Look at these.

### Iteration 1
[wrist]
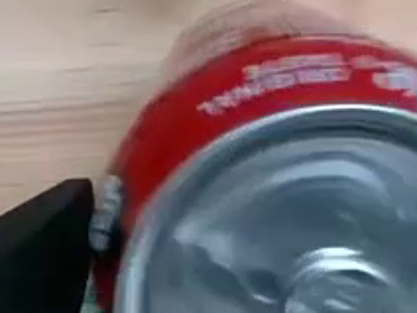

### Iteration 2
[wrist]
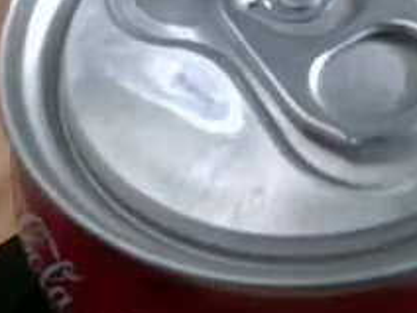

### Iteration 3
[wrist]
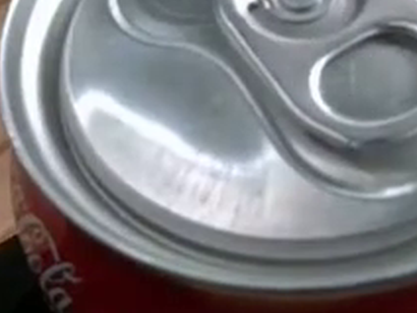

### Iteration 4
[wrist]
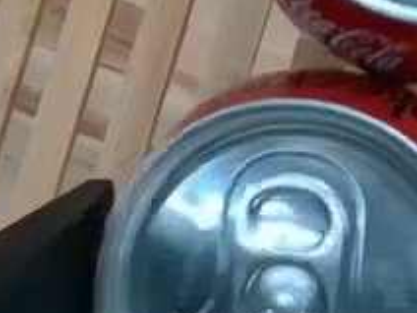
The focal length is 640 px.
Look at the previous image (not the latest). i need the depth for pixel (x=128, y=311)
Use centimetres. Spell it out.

six centimetres

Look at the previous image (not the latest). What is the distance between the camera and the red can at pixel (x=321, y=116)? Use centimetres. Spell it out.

six centimetres

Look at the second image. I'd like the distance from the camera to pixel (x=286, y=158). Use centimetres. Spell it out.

six centimetres

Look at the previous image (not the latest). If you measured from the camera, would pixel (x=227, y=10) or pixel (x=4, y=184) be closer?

pixel (x=227, y=10)

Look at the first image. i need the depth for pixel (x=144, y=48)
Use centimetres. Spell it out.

nineteen centimetres

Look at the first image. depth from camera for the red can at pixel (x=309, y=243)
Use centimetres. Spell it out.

nine centimetres

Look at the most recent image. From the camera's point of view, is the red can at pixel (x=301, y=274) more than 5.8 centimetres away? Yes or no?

yes

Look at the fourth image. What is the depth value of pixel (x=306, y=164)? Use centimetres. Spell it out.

nine centimetres

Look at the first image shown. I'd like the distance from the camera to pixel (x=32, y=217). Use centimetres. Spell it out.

nine centimetres

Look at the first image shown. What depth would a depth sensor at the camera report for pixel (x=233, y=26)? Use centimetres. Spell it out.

nineteen centimetres

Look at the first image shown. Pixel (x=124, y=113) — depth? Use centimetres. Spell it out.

twenty centimetres

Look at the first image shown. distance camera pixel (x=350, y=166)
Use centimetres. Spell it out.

nine centimetres

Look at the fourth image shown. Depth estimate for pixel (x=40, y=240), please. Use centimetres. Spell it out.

eight centimetres

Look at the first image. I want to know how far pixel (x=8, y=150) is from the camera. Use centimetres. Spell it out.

twenty centimetres

